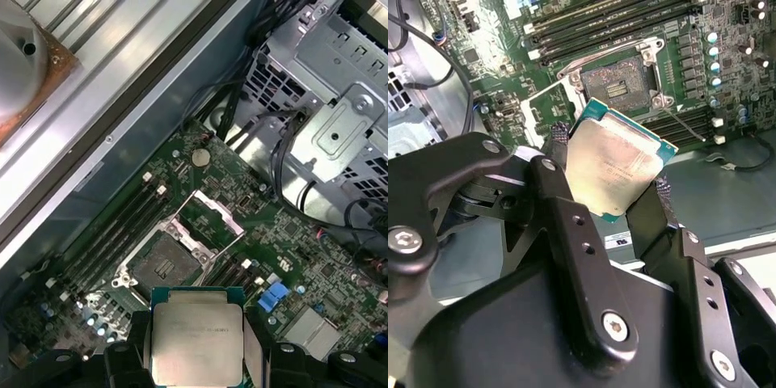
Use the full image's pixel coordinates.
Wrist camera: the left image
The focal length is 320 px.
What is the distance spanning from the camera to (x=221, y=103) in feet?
1.22

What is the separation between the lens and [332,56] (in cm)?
27.9

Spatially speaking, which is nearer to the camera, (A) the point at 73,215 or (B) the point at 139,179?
(A) the point at 73,215

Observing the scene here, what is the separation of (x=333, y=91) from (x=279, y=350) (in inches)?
9.30

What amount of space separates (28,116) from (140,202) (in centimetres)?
16.8

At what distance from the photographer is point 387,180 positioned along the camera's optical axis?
305 millimetres

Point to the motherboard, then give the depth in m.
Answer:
[290,234], 0.348 m

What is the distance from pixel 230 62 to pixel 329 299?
27.1 centimetres

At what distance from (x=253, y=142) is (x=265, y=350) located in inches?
11.08

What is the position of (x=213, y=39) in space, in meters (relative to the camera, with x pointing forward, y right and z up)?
(0.207, 0.013, 0.100)

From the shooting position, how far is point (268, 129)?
0.37 meters

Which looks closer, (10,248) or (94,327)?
(10,248)

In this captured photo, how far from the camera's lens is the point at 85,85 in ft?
1.21

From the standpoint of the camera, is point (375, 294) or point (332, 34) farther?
point (375, 294)

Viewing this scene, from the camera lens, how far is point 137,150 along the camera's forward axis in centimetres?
28.1

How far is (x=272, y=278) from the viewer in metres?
0.34

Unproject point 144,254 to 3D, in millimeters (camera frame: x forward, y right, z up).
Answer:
(338, -53, -64)

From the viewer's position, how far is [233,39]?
10.67 inches
